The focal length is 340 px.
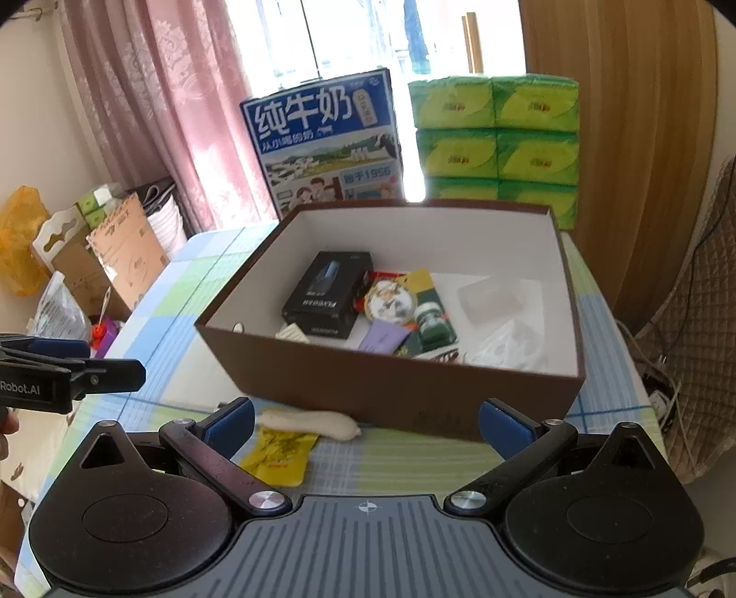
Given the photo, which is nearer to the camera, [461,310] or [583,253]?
[461,310]

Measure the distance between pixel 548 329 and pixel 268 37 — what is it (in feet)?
5.122

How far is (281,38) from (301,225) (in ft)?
4.261

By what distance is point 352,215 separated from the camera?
17.59 inches

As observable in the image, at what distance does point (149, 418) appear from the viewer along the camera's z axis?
1.248 feet

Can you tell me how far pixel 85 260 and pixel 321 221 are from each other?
1032 millimetres

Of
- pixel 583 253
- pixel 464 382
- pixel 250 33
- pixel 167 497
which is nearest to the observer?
pixel 167 497

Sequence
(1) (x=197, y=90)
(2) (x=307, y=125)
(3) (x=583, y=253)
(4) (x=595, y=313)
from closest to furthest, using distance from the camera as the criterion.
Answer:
1. (4) (x=595, y=313)
2. (2) (x=307, y=125)
3. (3) (x=583, y=253)
4. (1) (x=197, y=90)

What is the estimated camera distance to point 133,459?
0.060m

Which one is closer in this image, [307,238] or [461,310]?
[461,310]

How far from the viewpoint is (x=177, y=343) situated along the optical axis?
47.6 cm

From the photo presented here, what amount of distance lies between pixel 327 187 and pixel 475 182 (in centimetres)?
23.8

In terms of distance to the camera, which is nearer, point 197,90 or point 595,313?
point 595,313

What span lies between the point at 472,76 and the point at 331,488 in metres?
0.559

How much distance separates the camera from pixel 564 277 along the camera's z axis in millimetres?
274

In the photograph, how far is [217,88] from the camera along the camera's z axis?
1134 mm

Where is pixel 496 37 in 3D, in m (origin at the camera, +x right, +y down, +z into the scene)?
(0.276, -0.599, 0.511)

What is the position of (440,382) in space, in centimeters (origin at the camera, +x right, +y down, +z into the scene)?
(5.3, 4.6, 24.0)

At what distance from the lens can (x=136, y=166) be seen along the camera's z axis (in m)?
1.434

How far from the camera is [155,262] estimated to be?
1.277 meters

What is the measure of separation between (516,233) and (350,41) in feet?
5.221

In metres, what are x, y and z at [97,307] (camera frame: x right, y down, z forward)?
(-1.026, -0.042, 1.014)

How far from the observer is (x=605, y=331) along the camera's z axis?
34.5cm
